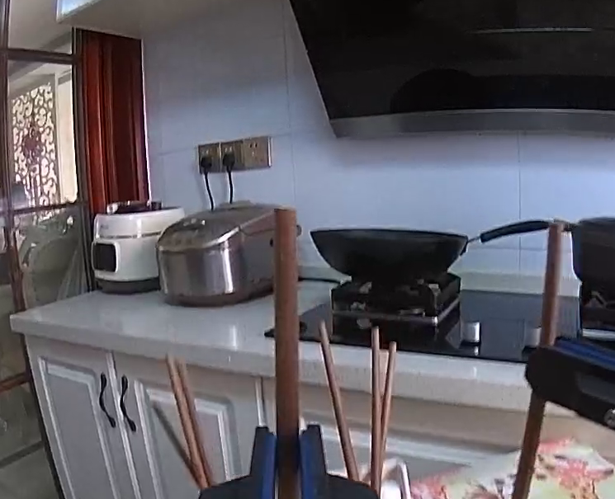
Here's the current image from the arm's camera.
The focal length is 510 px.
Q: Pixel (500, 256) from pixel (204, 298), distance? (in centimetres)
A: 70.5 cm or so.
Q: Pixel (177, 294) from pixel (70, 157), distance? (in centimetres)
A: 75.3 cm or so.
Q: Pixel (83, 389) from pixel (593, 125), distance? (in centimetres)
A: 128.5 cm or so.
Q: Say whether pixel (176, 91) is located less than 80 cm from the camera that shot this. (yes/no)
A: No
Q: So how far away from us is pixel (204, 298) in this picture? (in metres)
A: 1.127 m from the camera.
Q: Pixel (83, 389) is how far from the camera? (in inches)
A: About 42.6 in from the camera.
